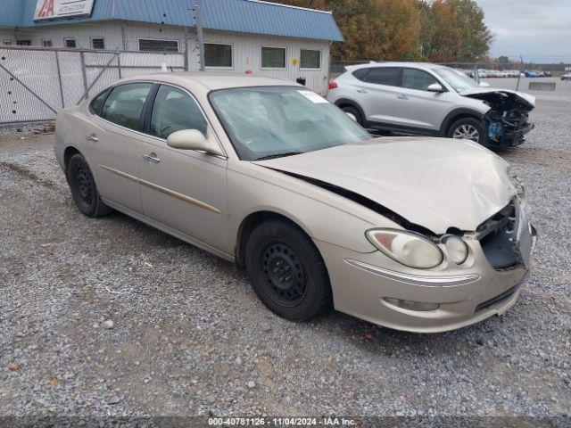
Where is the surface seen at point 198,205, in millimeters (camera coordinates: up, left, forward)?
(66, 677, 3594)

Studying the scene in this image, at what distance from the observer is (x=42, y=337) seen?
3.02 m

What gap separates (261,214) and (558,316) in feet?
7.37

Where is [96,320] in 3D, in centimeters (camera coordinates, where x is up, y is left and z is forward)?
(-74, 131, 321)

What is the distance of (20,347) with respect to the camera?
292 centimetres

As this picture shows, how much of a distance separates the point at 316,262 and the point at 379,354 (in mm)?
698

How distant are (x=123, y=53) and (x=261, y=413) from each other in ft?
42.6

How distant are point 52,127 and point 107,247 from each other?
8.58 m

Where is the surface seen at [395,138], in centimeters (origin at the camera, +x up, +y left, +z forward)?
(69, -100, 421)

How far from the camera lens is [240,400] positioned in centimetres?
250

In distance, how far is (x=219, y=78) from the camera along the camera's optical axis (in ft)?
13.3

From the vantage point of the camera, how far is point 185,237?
3908mm

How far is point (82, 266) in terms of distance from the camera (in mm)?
4039

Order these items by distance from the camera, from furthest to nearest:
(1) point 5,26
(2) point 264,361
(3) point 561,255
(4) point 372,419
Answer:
(1) point 5,26, (3) point 561,255, (2) point 264,361, (4) point 372,419

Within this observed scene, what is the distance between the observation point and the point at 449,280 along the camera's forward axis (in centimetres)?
254

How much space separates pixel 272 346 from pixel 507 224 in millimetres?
1712

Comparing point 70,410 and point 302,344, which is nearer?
point 70,410

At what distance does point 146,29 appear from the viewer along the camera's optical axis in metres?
15.6

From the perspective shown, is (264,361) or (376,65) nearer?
(264,361)

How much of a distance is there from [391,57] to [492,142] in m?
28.8

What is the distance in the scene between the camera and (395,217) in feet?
8.90

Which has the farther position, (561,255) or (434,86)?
(434,86)

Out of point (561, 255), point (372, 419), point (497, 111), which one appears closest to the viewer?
point (372, 419)
